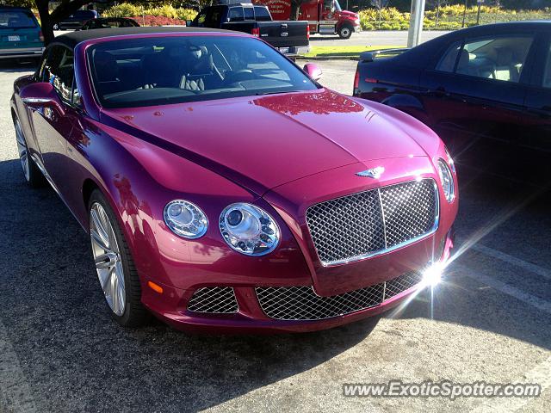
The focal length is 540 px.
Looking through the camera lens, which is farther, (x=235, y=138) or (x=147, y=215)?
(x=235, y=138)

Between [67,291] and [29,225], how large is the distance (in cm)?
138

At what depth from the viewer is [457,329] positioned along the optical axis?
10.0ft

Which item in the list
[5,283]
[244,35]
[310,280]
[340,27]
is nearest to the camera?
[310,280]

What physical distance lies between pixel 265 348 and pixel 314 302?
0.52m

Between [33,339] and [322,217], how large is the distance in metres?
1.76

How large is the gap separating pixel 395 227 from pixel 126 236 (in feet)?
4.40

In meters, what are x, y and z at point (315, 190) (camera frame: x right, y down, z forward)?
(0.19, -0.07, 2.54)

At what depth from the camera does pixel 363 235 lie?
2600mm

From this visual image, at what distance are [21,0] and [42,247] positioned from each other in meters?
37.6

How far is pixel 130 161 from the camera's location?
9.10 ft

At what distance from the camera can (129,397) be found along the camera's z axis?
254 cm

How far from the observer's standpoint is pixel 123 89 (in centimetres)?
367

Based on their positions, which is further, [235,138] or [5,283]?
[5,283]

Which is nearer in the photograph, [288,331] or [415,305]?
[288,331]

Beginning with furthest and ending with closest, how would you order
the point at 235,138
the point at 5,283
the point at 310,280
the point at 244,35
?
1. the point at 244,35
2. the point at 5,283
3. the point at 235,138
4. the point at 310,280

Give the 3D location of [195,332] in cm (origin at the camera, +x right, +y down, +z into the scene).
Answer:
(-38, 61, 260)

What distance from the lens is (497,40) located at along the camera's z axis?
468 cm

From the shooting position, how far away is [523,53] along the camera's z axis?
14.6 ft

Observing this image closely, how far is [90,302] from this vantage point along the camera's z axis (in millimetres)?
3381

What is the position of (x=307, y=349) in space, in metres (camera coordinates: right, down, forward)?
(0.17, 0.76, 2.89)

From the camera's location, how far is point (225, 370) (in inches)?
108

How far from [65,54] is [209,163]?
223cm
